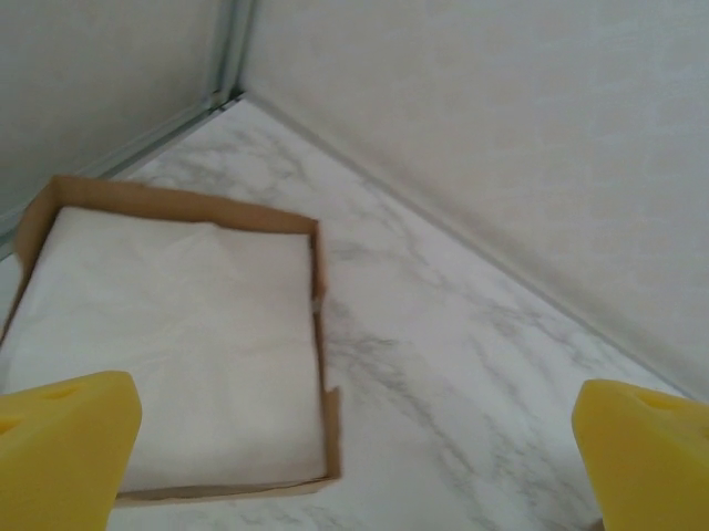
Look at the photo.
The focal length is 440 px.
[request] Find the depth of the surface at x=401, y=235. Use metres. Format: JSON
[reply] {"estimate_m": 0.489}
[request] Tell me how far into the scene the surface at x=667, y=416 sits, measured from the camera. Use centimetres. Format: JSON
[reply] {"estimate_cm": 7.3}
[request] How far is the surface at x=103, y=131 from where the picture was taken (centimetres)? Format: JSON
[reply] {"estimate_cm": 40.7}
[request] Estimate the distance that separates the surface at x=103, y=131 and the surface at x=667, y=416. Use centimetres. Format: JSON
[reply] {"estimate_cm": 46.7}
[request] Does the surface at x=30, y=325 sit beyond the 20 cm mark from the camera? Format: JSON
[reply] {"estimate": true}
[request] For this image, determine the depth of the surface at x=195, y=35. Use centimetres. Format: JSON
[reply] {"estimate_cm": 45.2}
